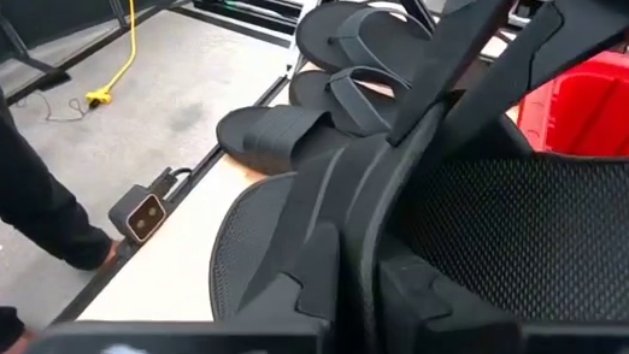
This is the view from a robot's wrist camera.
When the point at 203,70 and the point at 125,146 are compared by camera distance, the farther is the point at 203,70.
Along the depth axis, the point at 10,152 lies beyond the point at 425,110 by 0.7 metres.
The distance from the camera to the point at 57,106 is 1.8 metres.
